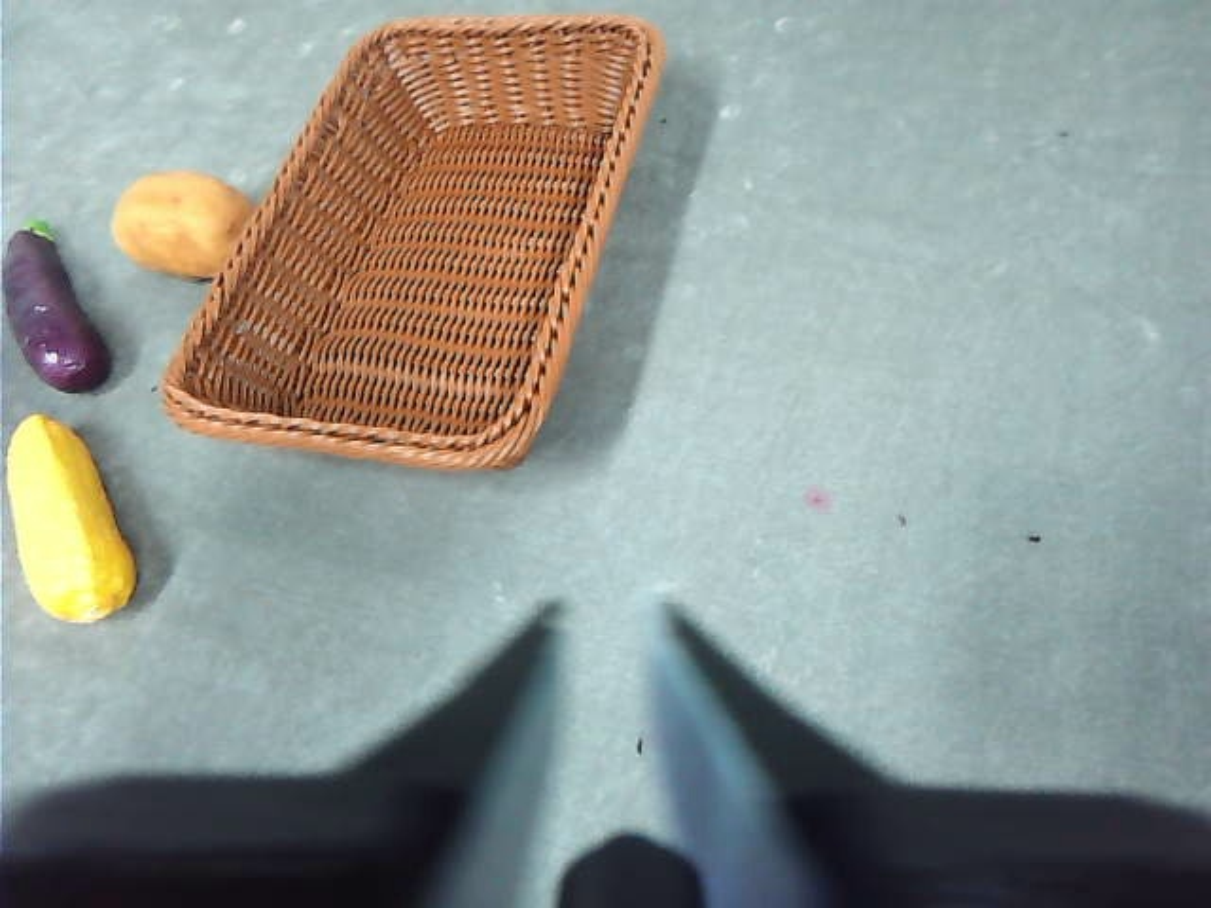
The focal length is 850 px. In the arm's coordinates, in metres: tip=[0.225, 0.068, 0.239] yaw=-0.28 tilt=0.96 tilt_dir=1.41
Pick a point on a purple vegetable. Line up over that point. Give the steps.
Purple vegetable: at (61, 341)
Spot straight below the gripper: (713, 844)
Error right in the picture ≈ -0.333 m
Error up in the picture ≈ 0.245 m
Picture right, in the arm's axes = (cos(yaw), sin(yaw)) = (cos(-0.28), sin(-0.28)) = (0.961, -0.276)
Picture up, in the arm's axes = (-sin(yaw), cos(yaw)) = (0.276, 0.961)
Move = error right × picture right + error up × picture up = -0.333 × (0.961, -0.276) + 0.245 × (0.276, 0.961) = (-0.252, 0.327) m
Target = tip + move = (0.225, 0.068) + (-0.252, 0.327) = (-0.027, 0.395) m
Length of the move = √((-0.252)² + 0.327²) = 0.413 m
Lined up to begin with (within 0.02 m)? 0.413 ≥ 0.02, so no
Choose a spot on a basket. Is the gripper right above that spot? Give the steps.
Basket: at (388, 316)
Spot straight below the gripper: (713, 844)
Error right in the picture ≈ -0.162 m
Error up in the picture ≈ 0.262 m
Picture right, in the arm's axes = (cos(yaw), sin(yaw)) = (cos(-0.28), sin(-0.28)) = (0.961, -0.276)
Picture up, in the arm's axes = (-sin(yaw), cos(yaw)) = (0.276, 0.961)
Move = error right × picture right + error up × picture up = -0.162 × (0.961, -0.276) + 0.262 × (0.276, 0.961) = (-0.083, 0.296) m
Target = tip + move = (0.225, 0.068) + (-0.083, 0.296) = (0.142, 0.364) m
Length of the move = √((-0.083)² + 0.296²) = 0.307 m
Lined up (within 0.02 m)? 0.307 ≥ 0.02, so no
